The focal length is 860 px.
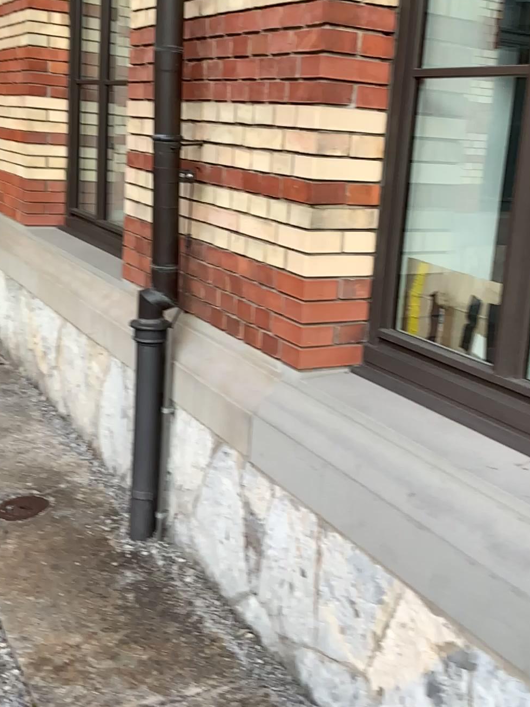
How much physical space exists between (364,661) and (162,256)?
1528 millimetres

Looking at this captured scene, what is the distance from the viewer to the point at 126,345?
370 cm

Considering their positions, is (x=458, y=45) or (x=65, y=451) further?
(x=65, y=451)

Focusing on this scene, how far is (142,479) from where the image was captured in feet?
10.7

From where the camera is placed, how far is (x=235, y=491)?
276 cm

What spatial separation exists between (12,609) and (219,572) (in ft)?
2.13

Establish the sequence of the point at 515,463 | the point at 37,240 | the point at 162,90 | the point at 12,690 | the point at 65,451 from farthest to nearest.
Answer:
the point at 37,240 → the point at 65,451 → the point at 162,90 → the point at 12,690 → the point at 515,463

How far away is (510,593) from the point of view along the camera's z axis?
1722mm

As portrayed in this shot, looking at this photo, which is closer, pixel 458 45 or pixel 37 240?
pixel 458 45

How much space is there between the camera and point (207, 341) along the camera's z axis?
3032 mm

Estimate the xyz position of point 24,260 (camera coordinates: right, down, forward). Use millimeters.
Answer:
(-1348, -524, 4874)

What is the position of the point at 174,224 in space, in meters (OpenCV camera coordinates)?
(-0.33, -0.47, 3.12)

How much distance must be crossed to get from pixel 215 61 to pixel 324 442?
137cm

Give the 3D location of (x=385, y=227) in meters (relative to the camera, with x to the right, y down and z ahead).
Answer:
(0.36, -0.37, 2.54)

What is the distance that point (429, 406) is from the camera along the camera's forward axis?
2.34 metres

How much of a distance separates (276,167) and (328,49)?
386 mm

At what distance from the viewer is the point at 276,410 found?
2553 mm

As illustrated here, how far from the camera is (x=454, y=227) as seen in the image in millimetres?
2797

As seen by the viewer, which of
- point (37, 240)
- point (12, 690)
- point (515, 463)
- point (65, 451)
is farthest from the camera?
point (37, 240)

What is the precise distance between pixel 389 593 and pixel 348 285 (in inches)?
35.5

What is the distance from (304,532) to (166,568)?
83 cm

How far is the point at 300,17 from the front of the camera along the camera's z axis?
2475 millimetres
